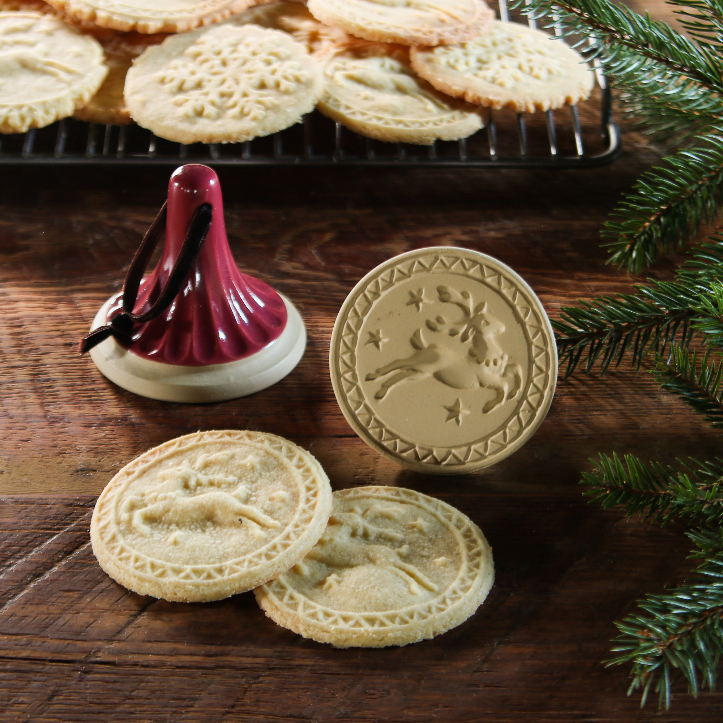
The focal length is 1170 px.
the spruce sprig at 624,326 observed depth	41 cm
depth at the surface at 455,451	39 cm
the stamped shortbread cookie at 209,515 z distance from camera	37 cm
